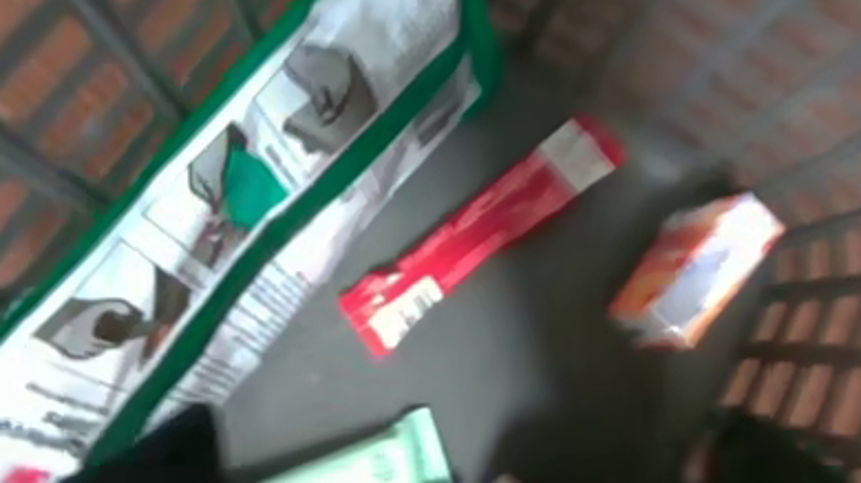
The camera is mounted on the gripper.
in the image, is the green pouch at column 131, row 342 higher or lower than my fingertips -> Higher.
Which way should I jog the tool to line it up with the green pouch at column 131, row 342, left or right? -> Left.
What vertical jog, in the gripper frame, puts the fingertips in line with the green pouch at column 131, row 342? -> Down by 71 mm.
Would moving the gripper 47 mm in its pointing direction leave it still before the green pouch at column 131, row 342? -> Yes.
